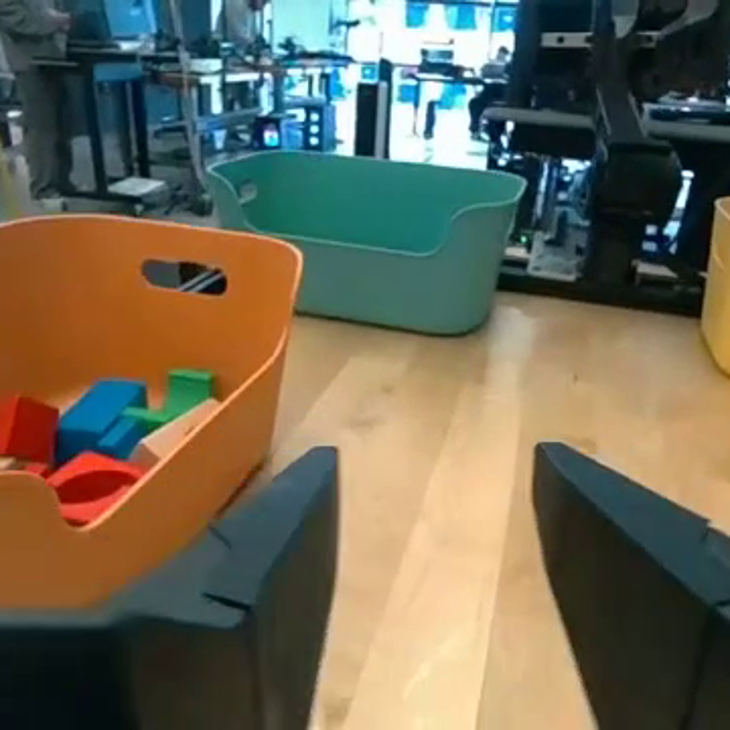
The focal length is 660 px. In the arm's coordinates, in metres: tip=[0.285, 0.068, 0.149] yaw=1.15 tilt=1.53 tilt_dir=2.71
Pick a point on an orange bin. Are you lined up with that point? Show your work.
Orange bin: at (19, 307)
Going straight down, the gripper lands: below the picture
Error right in the picture ≈ -0.223 m
Error up in the picture ≈ 0.288 m
Picture right, in the arm's axes = (cos(yaw), sin(yaw)) = (cos(1.15), sin(1.15)) = (0.408, 0.913)
Picture up, in the arm's axes = (-sin(yaw), cos(yaw)) = (-0.913, 0.408)
Move = error right · picture right + error up · picture up = -0.223 · (0.408, 0.913) + 0.288 · (-0.913, 0.408) = (-0.354, -0.086) m
Target = tip + move = (0.285, 0.068) + (-0.354, -0.086) = (-0.069, -0.018) m
Distance to move = √((-0.354)² + (-0.086)²) = 0.364 m
Lined up (within 0.02 m)? 0.364 ≥ 0.02, so no
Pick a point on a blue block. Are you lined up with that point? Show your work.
Blue block: at (110, 396)
Going straight down, the gripper lands: below the picture
Error right in the picture ≈ -0.160 m
Error up in the picture ≈ 0.256 m
Picture right, in the arm's axes = (cos(yaw), sin(yaw)) = (cos(1.15), sin(1.15)) = (0.408, 0.913)
Picture up, in the arm's axes = (-sin(yaw), cos(yaw)) = (-0.913, 0.408)
Move = error right · picture right + error up · picture up = -0.160 · (0.408, 0.913) + 0.256 · (-0.913, 0.408) = (-0.299, -0.042) m
Target = tip + move = (0.285, 0.068) + (-0.299, -0.042) = (-0.014, 0.026) m
Distance to move = √((-0.299)² + (-0.042)²) = 0.302 m
Lined up (within 0.02 m)? 0.302 ≥ 0.02, so no
